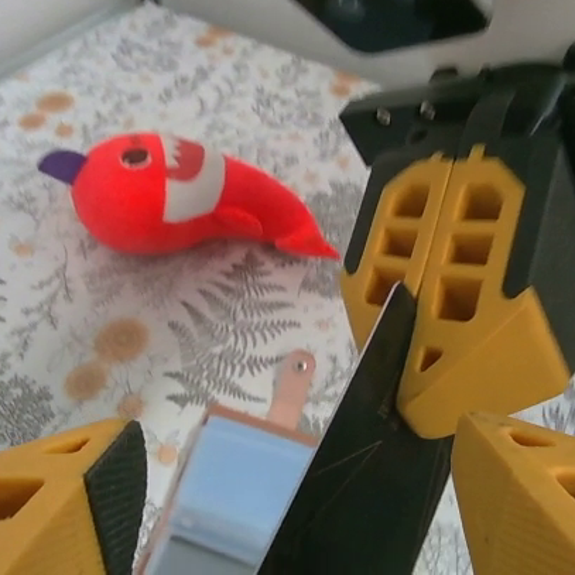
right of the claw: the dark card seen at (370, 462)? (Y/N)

Y

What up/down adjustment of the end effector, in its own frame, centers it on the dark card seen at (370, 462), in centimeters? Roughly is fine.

Down 2 cm

